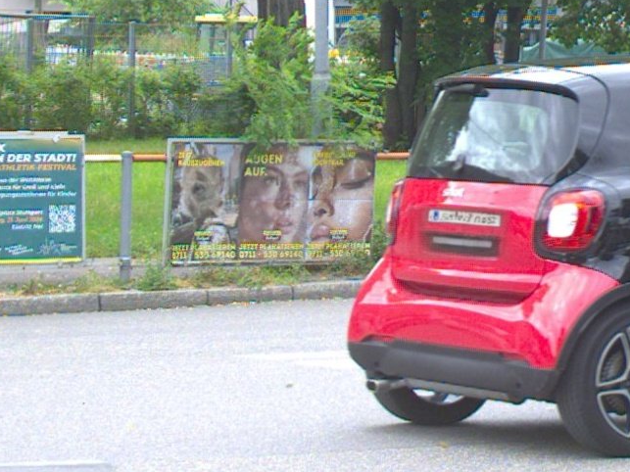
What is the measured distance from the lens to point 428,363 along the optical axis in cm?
1269

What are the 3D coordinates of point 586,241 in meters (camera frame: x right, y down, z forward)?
(1.01, 0.02, 12.54)

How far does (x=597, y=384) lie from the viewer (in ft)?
41.5

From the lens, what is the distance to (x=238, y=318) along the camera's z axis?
72.7 feet

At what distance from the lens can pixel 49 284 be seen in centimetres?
2338

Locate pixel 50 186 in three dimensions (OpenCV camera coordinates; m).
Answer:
(-1.85, -0.34, 23.61)

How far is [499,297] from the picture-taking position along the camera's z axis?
12.4 metres

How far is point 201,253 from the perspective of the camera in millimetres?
24090

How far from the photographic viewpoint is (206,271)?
79.5 ft

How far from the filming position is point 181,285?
23.7 metres

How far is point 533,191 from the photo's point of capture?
12441 mm

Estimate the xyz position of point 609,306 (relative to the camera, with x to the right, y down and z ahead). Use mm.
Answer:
(1105, 266, 12583)
